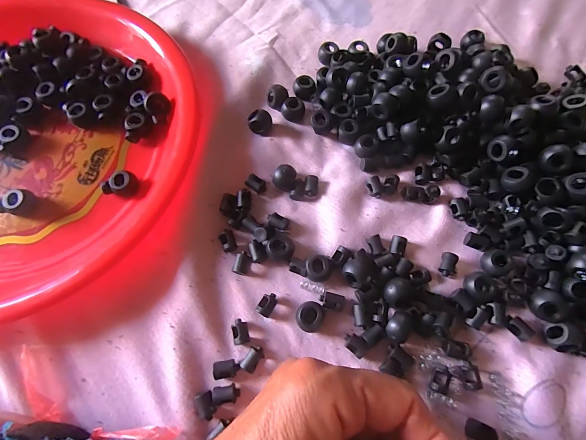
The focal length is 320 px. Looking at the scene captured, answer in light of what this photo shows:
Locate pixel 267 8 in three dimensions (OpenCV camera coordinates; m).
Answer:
(-0.023, -0.192, 0.292)

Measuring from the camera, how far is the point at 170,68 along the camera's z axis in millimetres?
243

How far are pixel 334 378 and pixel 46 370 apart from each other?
17.5cm

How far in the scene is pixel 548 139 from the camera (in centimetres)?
21.2

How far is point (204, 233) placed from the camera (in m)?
0.216

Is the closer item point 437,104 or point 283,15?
point 437,104

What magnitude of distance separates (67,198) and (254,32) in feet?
0.662

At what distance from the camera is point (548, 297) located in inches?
7.35

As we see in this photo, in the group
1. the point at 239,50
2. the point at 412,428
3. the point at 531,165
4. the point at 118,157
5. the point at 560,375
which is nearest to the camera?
the point at 412,428

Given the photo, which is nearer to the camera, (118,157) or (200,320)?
(200,320)

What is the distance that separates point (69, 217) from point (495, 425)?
296 millimetres

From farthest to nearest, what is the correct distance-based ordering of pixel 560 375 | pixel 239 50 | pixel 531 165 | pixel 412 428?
pixel 239 50 > pixel 531 165 > pixel 560 375 > pixel 412 428

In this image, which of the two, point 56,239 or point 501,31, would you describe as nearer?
point 56,239

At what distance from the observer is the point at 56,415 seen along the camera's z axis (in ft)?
0.600

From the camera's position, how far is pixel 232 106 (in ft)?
0.804

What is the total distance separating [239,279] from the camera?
0.211 metres

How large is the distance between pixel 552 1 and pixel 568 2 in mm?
15

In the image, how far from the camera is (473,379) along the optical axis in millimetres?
183

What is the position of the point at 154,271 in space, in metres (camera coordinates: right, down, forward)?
(-0.088, 0.033, 0.204)

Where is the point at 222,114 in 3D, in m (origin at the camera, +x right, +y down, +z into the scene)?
(-0.053, -0.080, 0.241)

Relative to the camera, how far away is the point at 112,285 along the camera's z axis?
0.196 m

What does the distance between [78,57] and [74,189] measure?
0.110m

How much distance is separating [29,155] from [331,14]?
10.71 inches
